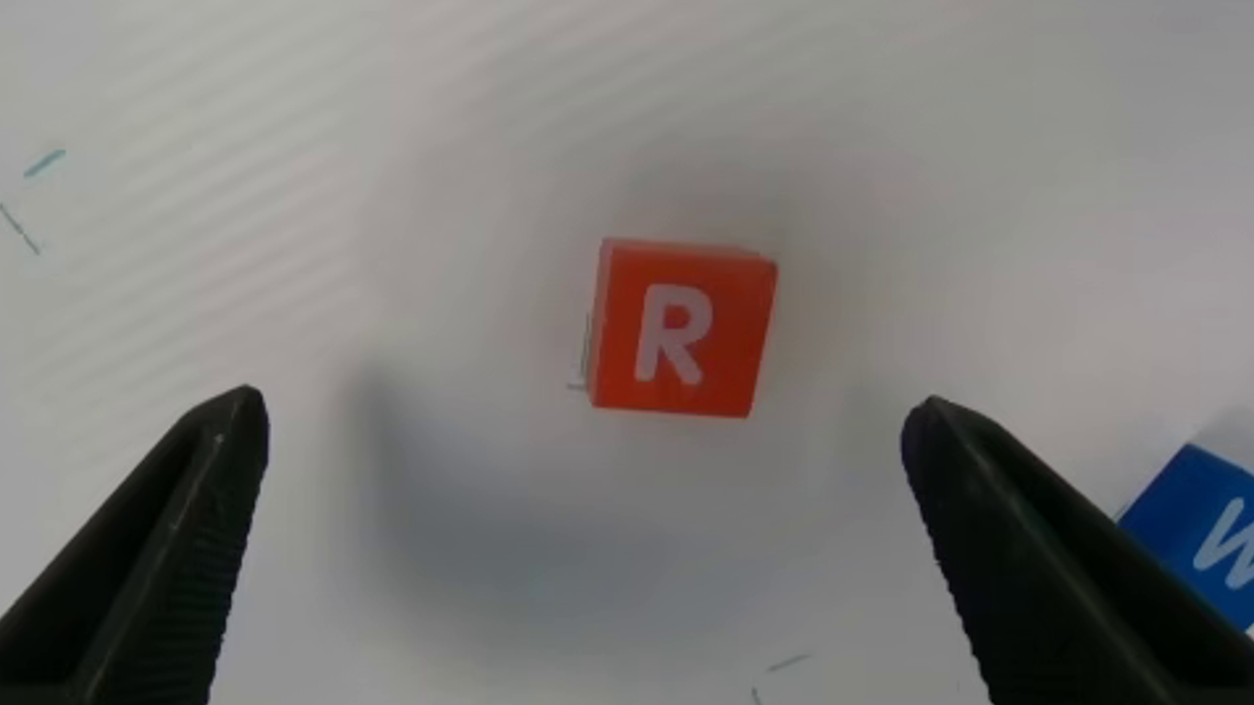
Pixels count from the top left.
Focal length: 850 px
1. Can you tell how far the block near (682, 301) is from the camera? Answer in m.
0.148 m or so.
2. How broad is the block near (682, 301)? Answer in m.
Roughly 0.031 m.
